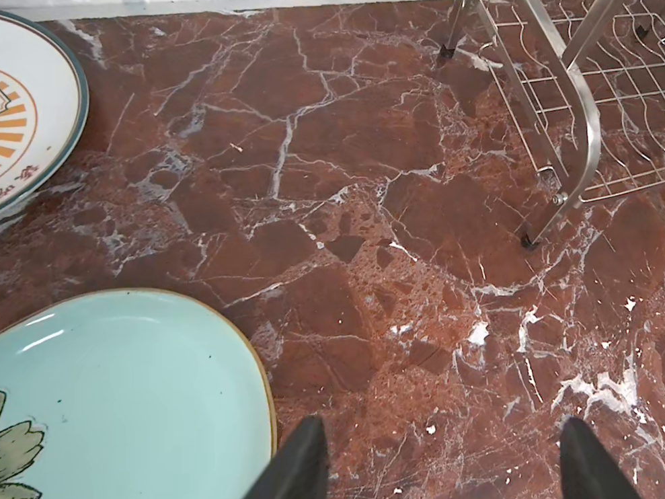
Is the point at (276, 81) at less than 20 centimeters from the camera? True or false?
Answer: False.
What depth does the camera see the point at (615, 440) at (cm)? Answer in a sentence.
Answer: It's about 34.0 centimeters away.
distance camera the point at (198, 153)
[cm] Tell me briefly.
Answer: Somewhere near 41.9 centimeters.
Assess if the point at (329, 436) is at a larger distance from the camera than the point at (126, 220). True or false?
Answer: False.
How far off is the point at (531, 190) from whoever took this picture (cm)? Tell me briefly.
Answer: Around 42.4 centimeters.
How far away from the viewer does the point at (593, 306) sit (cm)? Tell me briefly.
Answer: Roughly 38.0 centimeters from the viewpoint.
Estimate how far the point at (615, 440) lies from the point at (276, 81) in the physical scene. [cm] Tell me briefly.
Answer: Best guess: 42.5 centimeters.
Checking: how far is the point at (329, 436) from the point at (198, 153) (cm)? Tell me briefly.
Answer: Approximately 23.9 centimeters.
